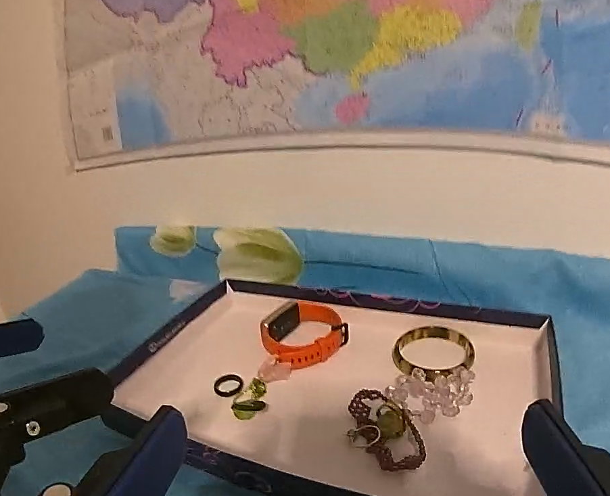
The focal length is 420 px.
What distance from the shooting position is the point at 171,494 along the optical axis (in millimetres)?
203

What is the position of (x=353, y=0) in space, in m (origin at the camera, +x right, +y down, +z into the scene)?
(0.040, -0.243, 0.351)

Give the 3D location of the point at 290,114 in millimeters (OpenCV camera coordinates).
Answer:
(-18, -143, 428)

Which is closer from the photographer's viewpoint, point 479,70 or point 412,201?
point 479,70

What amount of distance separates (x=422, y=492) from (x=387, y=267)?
249 millimetres

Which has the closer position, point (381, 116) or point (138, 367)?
point (138, 367)

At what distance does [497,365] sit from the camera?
0.902 ft

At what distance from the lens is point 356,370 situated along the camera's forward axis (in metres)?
0.293

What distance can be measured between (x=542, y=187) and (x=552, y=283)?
0.300 feet

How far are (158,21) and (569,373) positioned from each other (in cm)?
58.6

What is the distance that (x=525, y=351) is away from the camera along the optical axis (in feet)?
0.927

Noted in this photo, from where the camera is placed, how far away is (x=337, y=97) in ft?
1.309

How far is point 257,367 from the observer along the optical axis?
0.310m

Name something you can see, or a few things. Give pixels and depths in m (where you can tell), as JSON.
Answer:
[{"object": "gold-brown bangle", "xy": [435, 350]}, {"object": "orange watch band", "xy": [306, 340]}, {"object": "brown woven bracelet", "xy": [391, 431]}, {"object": "green bead charm", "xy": [249, 404], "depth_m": 0.265}, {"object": "clear bead bracelet", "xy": [435, 394]}]

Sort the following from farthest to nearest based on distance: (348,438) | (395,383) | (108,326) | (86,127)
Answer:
(86,127)
(108,326)
(395,383)
(348,438)

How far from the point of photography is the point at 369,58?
0.368 meters

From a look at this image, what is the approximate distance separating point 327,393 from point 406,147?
242mm

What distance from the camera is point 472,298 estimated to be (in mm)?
371
